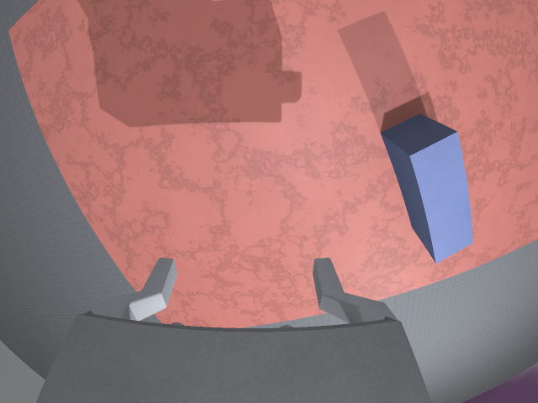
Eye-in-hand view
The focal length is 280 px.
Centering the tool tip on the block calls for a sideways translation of 15.9 cm to the right.
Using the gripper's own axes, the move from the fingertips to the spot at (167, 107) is 8.7 cm to the left, 5.1 cm up and 17.3 cm forward.
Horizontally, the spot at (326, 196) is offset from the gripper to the right.
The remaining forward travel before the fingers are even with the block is 9.2 cm.
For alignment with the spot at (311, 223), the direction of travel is right.
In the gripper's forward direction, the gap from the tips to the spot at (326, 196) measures 16.6 cm.
